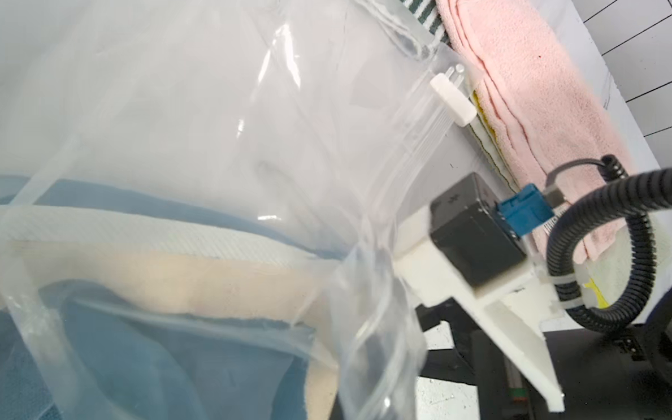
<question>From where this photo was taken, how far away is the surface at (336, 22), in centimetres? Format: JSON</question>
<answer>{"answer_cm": 35.7}</answer>
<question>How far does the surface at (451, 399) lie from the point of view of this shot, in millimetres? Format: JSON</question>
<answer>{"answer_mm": 343}</answer>
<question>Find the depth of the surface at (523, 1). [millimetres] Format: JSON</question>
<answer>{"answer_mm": 449}</answer>
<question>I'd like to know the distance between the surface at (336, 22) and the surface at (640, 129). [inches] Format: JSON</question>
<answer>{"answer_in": 21.5}</answer>
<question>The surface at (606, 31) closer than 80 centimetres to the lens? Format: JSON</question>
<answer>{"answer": true}</answer>
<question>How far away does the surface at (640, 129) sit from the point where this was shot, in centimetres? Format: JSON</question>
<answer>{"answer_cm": 59.2}</answer>
